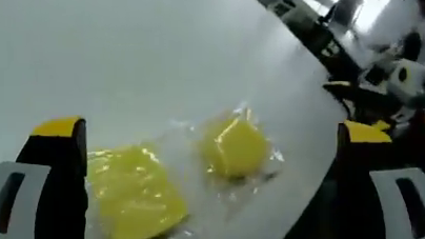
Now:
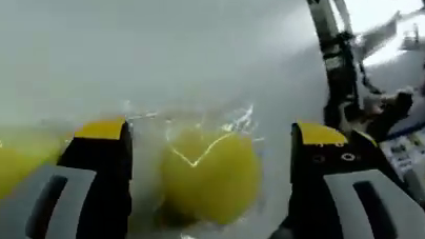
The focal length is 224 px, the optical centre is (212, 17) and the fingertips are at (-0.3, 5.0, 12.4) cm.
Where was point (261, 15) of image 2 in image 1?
[237, 50]
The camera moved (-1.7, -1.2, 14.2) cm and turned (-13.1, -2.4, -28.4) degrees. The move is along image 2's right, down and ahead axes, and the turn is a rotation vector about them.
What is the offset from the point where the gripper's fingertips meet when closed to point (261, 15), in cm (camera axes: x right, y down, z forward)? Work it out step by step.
In image 1: (237, 50)
Lens distortion: small
With the camera's turn undone = (237, 50) rotated by (13.1, 2.4, 28.4) degrees = (240, 11)
Parallax in x = 240 - 261 = -21 px
Pixels from centre = 240 - 212 = 28 px
Depth = (focal length × move right - pixels from centre × move ahead) / parallax = (224 × (-1.7) - 28 × 14.2) / (-21) = (-380.8 - 397.6) / (-21) = -778.4 / (-21) = 37.1 cm
Right of the camera ≈ 8.3 cm
Down from the camera ≈ -0.5 cm
Offset = (right, down, depth) - fingertips = (8.3, -0.5, 37.1) - (-0.3, 5.0, 12.4) = (8.6, -5.5, 24.7) cm
Between the fingers? no
